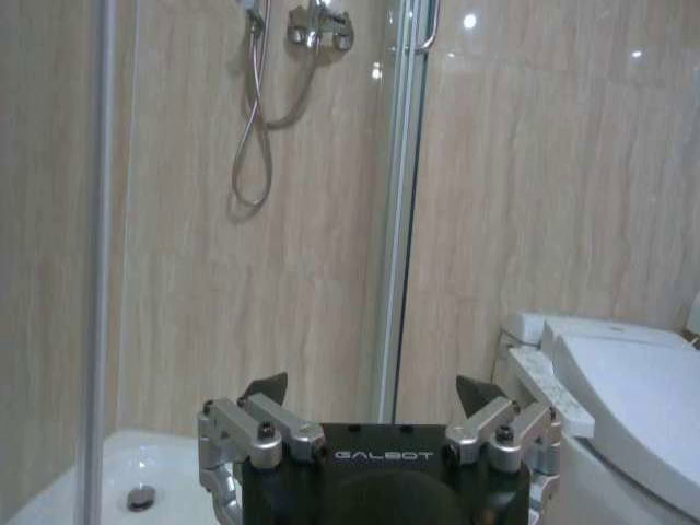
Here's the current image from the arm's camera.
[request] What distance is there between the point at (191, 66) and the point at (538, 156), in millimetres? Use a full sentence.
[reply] A straight line from the point at (191, 66) to the point at (538, 156) would be 1176 mm long.
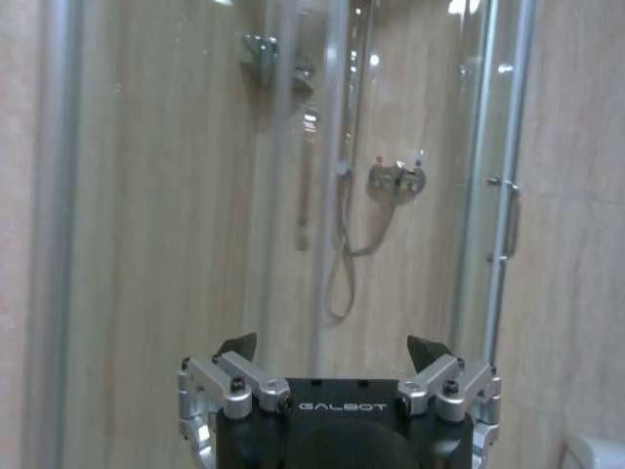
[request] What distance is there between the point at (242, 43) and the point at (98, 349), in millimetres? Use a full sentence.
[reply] A straight line from the point at (242, 43) to the point at (98, 349) would be 874 mm long.
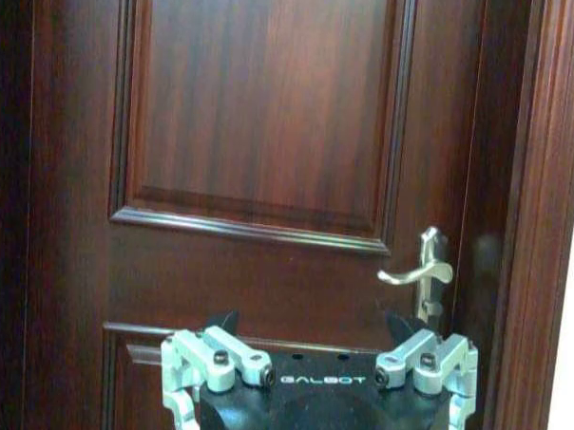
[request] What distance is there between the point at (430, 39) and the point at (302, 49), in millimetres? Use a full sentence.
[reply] A straight line from the point at (430, 39) to the point at (302, 49) would be 220 mm long.
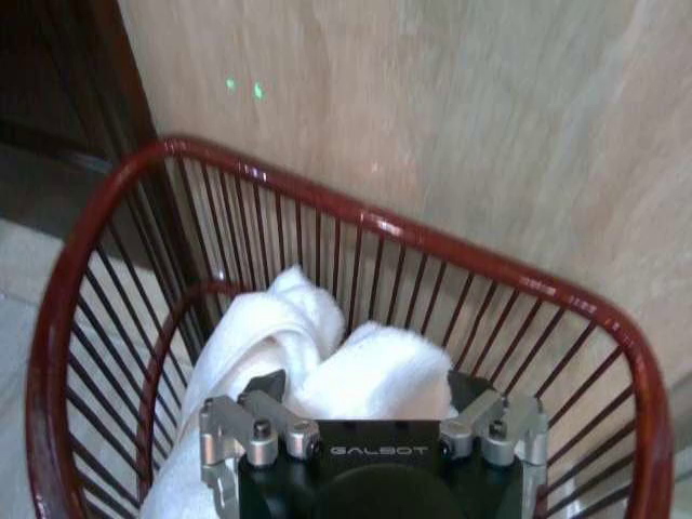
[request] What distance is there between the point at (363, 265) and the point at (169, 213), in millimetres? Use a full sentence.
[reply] A straight line from the point at (363, 265) to the point at (169, 213) would be 208 mm long.
